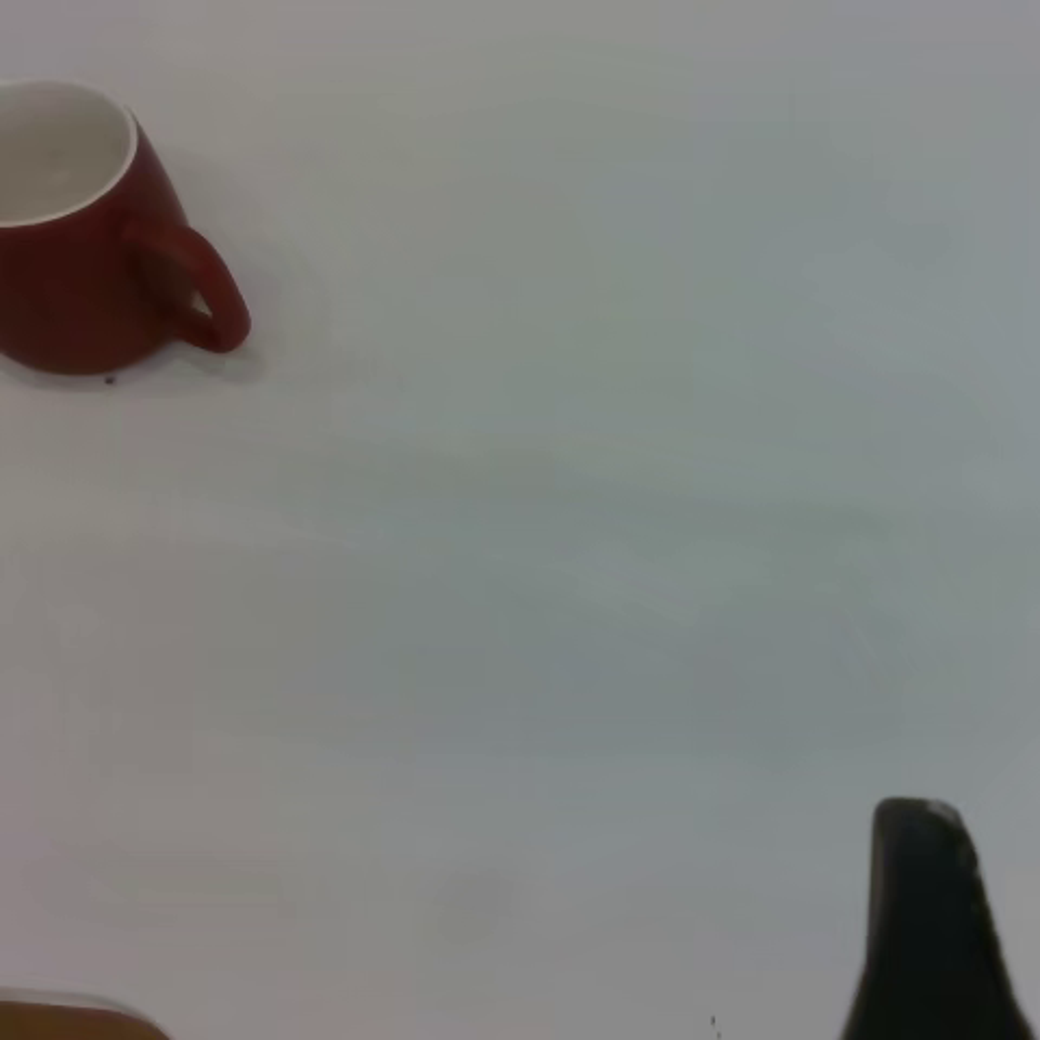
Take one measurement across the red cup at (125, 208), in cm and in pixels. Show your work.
Actual span ≈ 10.4 cm
Endpoints: (125, 107), (125, 367)
Span in the image = 367 − 107 = 260 px
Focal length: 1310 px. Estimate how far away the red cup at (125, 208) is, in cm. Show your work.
Depth = focal length × actual span / span in the image = 1310 × 10.4 / 260 = 52.4 cm
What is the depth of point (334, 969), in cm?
44.0
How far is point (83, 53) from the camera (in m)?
0.648
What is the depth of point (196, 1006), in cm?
43.2
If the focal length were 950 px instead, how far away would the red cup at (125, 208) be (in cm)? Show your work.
Depth = focal length × actual span / span in the image = 950 × 10.4 / 260 = 38.0 cm
